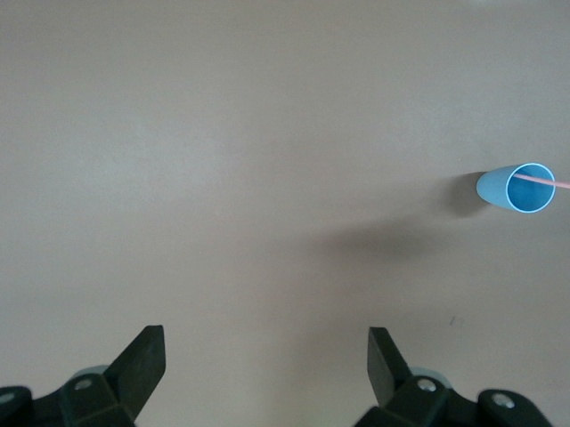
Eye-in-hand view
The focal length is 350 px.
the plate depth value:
plate not visible
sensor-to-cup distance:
605 mm
